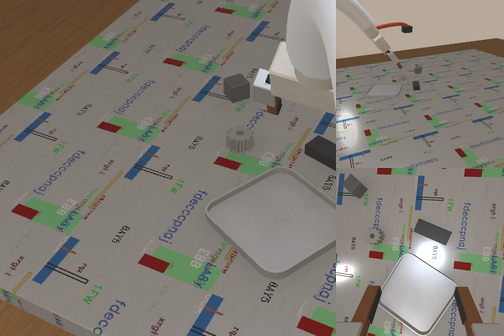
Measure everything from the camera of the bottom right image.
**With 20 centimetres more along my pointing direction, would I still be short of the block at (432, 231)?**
No.

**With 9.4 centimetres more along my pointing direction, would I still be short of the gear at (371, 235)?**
Yes.

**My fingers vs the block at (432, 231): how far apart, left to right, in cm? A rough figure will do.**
Right by 3 centimetres.

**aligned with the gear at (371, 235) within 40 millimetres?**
No.

